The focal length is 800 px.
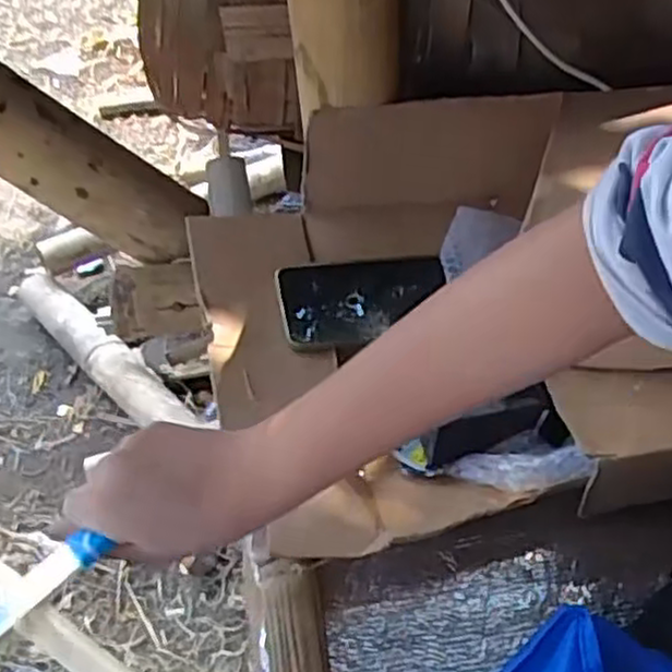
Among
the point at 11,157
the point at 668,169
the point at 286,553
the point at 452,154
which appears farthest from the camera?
the point at 452,154

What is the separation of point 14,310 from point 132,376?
33.9 cm

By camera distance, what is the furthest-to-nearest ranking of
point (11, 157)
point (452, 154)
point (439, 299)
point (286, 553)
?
point (452, 154) → point (11, 157) → point (286, 553) → point (439, 299)

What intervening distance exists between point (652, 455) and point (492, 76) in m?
0.42

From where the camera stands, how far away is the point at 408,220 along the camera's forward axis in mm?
734

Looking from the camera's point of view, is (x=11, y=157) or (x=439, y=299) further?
(x=11, y=157)

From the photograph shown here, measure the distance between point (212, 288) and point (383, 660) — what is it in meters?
0.30

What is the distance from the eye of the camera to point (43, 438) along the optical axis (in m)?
1.40

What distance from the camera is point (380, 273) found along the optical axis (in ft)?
2.18

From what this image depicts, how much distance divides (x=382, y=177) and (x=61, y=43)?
1.59 metres

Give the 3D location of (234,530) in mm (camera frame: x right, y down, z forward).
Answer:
(-54, 103, 422)

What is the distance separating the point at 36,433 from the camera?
4.617 feet

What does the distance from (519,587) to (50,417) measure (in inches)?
43.06

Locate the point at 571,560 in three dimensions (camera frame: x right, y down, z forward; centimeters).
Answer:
(16.3, 15.5, 53.9)

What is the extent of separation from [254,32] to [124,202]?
18.0 cm

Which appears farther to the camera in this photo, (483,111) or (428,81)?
(428,81)

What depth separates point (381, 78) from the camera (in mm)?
634

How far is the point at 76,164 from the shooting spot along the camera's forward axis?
657 mm

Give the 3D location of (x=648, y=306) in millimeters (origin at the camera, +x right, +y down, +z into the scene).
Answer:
(135, -13, 338)

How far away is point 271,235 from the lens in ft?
2.21

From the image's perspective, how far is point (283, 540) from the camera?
0.51 m

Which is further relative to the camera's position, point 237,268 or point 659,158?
point 237,268

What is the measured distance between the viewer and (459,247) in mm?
667
